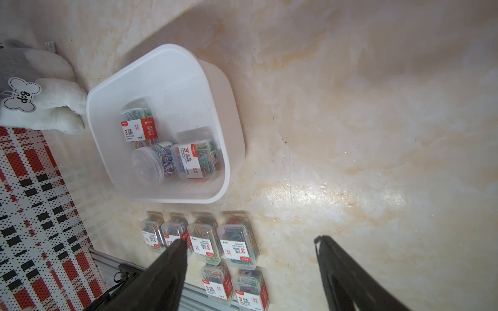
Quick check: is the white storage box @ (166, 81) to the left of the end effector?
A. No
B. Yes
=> B
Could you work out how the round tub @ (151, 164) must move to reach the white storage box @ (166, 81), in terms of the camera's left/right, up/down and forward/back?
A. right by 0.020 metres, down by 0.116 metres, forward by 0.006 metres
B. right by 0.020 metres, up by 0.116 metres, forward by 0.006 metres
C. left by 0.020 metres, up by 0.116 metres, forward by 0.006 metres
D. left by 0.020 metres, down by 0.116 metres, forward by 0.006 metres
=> B
